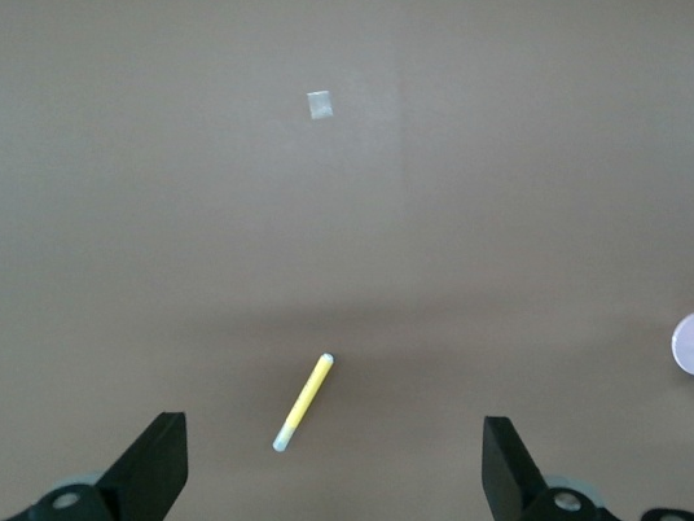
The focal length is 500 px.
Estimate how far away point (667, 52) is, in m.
0.583
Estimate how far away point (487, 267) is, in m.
0.599
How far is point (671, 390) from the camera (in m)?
0.622
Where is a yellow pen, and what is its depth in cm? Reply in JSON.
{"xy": [325, 363], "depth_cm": 59.3}
